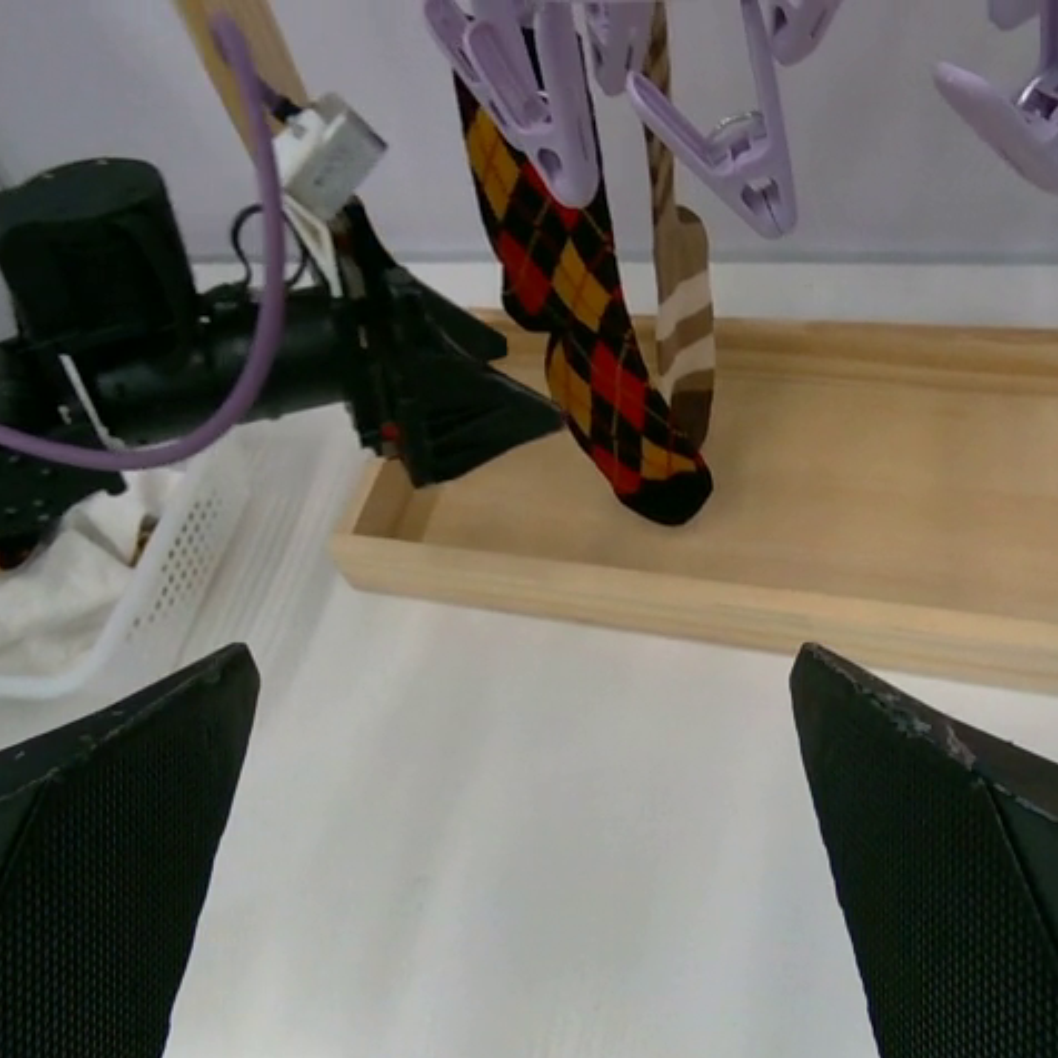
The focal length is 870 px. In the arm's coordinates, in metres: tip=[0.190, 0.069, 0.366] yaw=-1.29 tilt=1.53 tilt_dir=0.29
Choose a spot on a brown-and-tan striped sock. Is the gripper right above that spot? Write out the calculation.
Brown-and-tan striped sock: at (683, 376)
Spot straight below the gripper: (678, 1011)
Offset right in the picture: about 0.043 m
Offset up in the picture: about 0.337 m
Picture right, in the arm's axes = (cos(yaw), sin(yaw)) = (cos(-1.29), sin(-1.29)) = (0.277, -0.961)
Picture up, in the arm's axes = (-sin(yaw), cos(yaw)) = (0.961, 0.277)
Move = offset right * picture right + offset up * picture up = 0.043 * (0.277, -0.961) + 0.337 * (0.961, 0.277) = (0.336, 0.052) m
Goal = tip + move = (0.190, 0.069) + (0.336, 0.052) = (0.526, 0.121) m
Distance to move = sqrt(0.336^2 + 0.052^2) = 0.340 m
Lined up (within 0.02 m)? 0.340 >= 0.02, so no
